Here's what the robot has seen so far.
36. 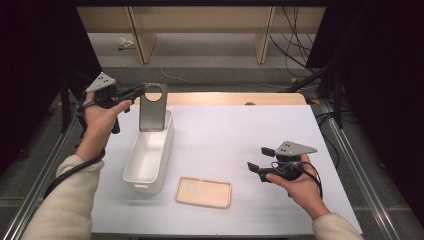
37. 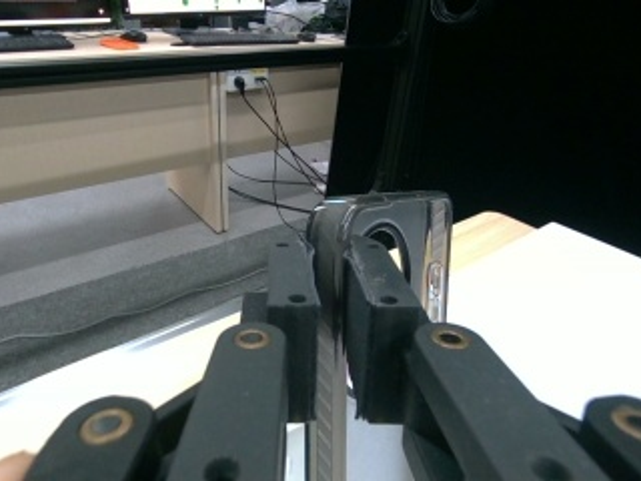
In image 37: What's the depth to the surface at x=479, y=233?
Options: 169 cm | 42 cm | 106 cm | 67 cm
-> 67 cm
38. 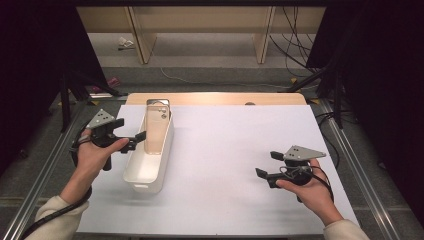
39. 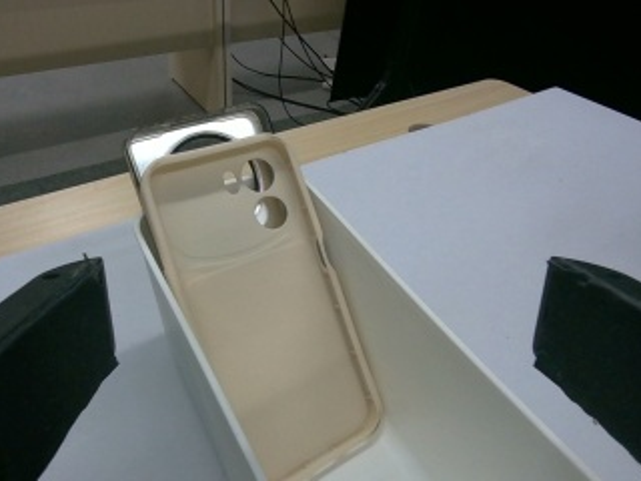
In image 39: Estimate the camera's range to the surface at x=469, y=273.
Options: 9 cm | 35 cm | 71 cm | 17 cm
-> 35 cm
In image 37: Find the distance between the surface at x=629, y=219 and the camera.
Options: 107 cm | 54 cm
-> 107 cm
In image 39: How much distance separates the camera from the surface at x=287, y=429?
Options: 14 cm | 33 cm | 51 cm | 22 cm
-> 22 cm
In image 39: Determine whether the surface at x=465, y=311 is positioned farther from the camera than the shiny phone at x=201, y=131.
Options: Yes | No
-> Yes
